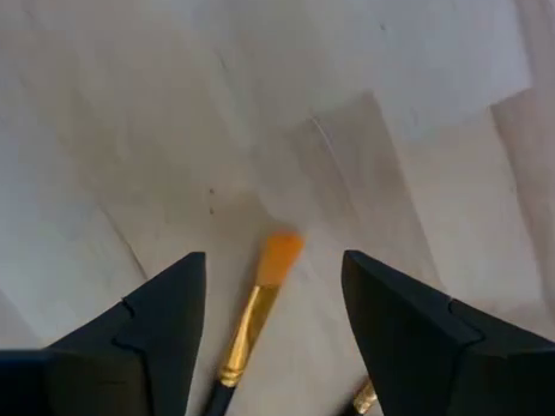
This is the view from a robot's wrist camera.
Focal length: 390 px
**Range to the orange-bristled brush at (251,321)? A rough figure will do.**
about 13 cm

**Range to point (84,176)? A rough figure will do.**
about 11 cm

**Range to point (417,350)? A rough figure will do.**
about 7 cm

